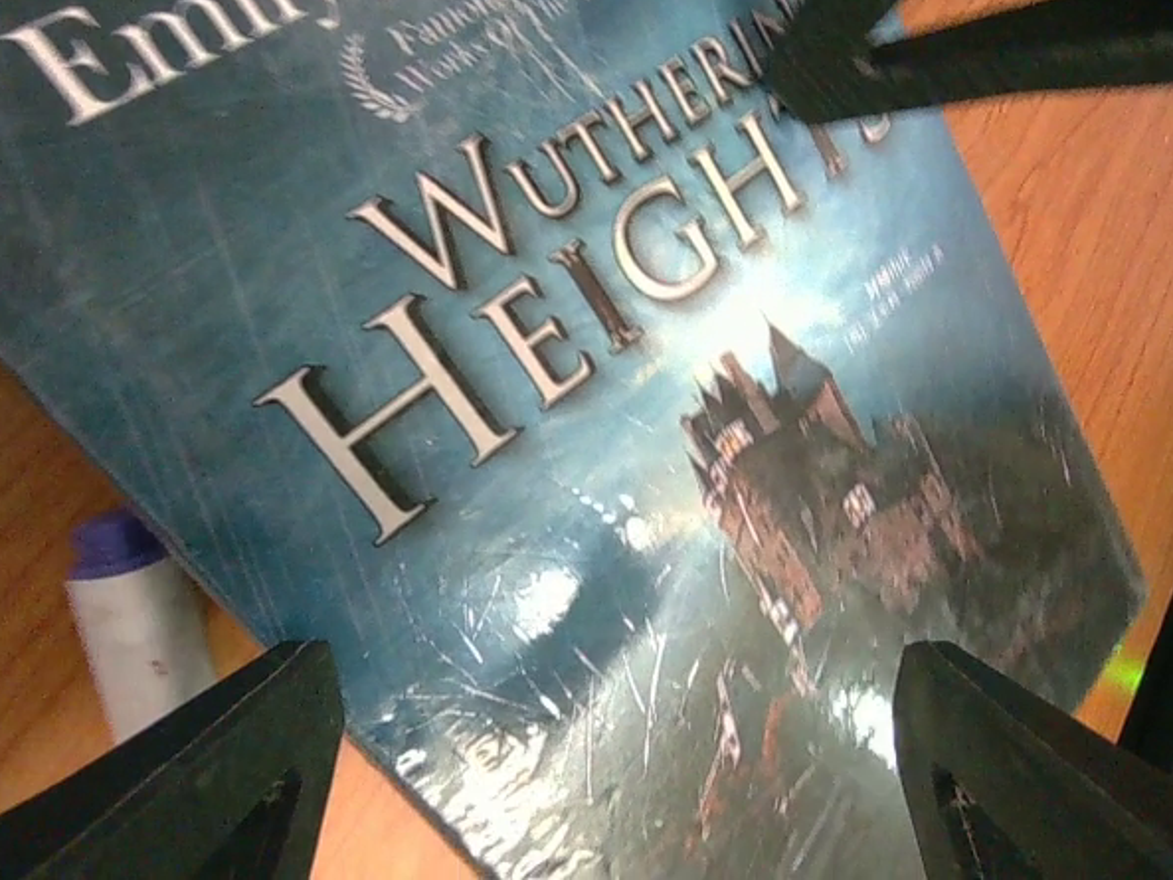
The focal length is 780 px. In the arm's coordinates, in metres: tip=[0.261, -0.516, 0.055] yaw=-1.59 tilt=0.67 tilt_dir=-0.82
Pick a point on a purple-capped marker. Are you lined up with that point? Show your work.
Purple-capped marker: at (125, 614)
Where the gripper would land if it went straight down: (554, 650)
Error right in the picture ≈ -0.054 m
Error up in the picture ≈ 0.008 m
Picture right, in the arm's axes = (cos(yaw), sin(yaw)) = (cos(-1.59), sin(-1.59)) = (-0.019, -1.000)
Picture up, in the arm's axes = (-sin(yaw), cos(yaw)) = (1.000, -0.019)
Move = error right * picture right + error up * picture up = -0.054 * (-0.019, -1.000) + 0.008 * (1.000, -0.019) = (0.009, 0.054) m
Target = tip + move = (0.261, -0.516) + (0.009, 0.054) = (0.270, -0.462) m
Distance to move = sqrt(0.009^2 + 0.054^2) = 0.055 m
Lined up (within 0.02 m)? 0.055 >= 0.02, so no
